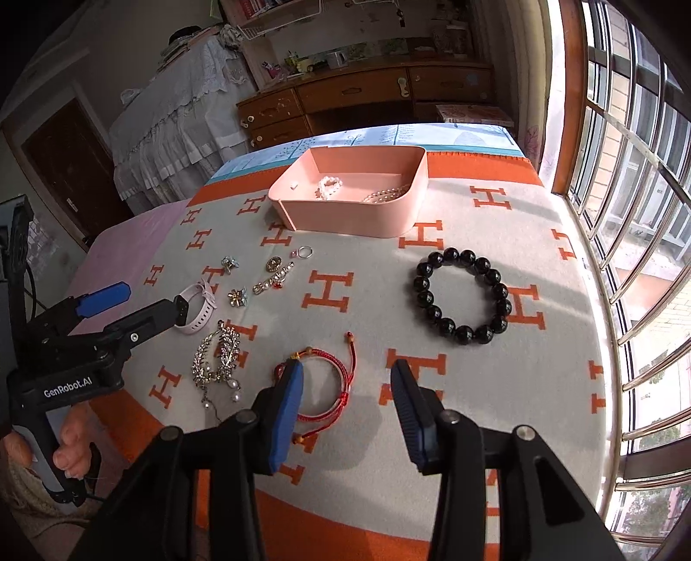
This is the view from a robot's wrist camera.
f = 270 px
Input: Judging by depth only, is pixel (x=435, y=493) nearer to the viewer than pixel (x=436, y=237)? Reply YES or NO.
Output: YES
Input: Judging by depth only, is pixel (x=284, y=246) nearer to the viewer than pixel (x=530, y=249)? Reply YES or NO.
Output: NO
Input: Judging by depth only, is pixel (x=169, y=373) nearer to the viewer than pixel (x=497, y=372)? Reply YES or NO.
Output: NO
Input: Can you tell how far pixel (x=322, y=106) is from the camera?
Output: 37.3 inches
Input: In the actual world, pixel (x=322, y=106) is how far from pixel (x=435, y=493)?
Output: 50.5 inches
